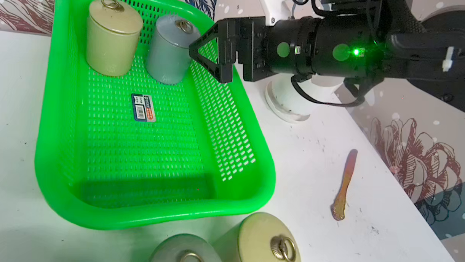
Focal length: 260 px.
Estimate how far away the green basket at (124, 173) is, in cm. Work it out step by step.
Real span ≈ 26.3 cm
Opposite edges: (44, 96), (258, 124)
Span in pixels = √((258 - 44)² + (124 - 96)²) = 216 px
Distance = focal length × real span / span in pixels = 260 × 26.3 / 216 = 31.7 cm
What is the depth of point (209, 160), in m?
0.413
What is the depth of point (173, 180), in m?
0.369
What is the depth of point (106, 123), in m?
0.379
